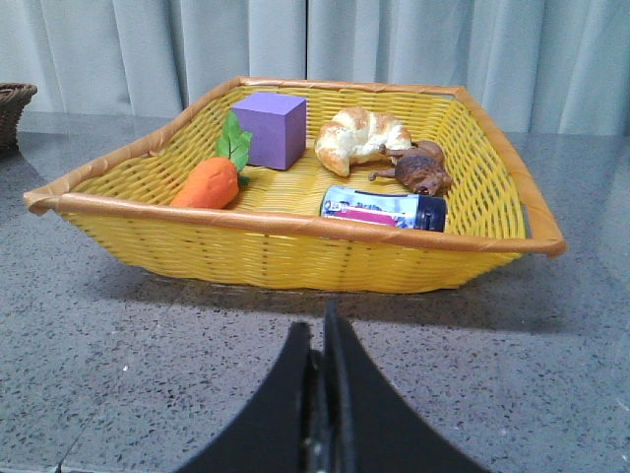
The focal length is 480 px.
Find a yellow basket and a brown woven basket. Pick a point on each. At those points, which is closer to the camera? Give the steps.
Yellow basket: at (270, 240), depth ≈ 25.9 cm
Brown woven basket: at (16, 94), depth ≈ 56.3 cm
Compare the depths: 25.9 < 56.3
Closer to the camera: yellow basket
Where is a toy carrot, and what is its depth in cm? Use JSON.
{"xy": [211, 187], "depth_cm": 38.3}
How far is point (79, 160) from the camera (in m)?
0.566
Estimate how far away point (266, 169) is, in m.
0.501
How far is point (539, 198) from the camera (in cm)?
28.9
